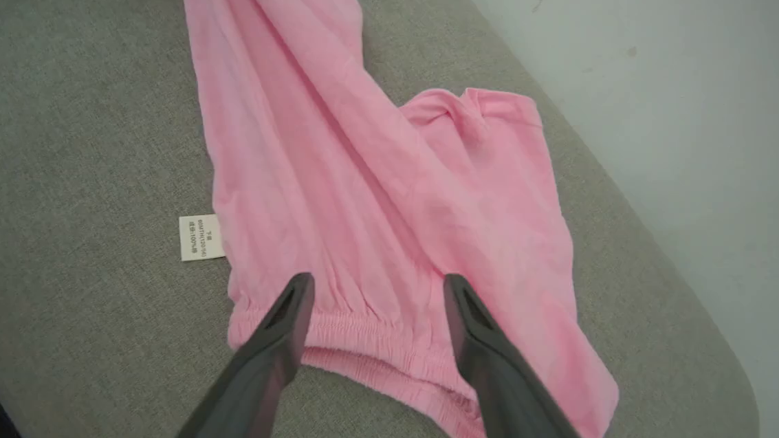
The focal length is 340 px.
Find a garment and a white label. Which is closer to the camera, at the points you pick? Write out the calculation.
Garment: pixel (377, 194), depth ≈ 22.0 cm
White label: pixel (200, 227), depth ≈ 19.3 cm
Depths: 19.3 < 22.0
Answer: white label
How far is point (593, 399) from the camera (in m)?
0.214
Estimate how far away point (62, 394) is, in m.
0.165
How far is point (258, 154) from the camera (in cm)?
20.4
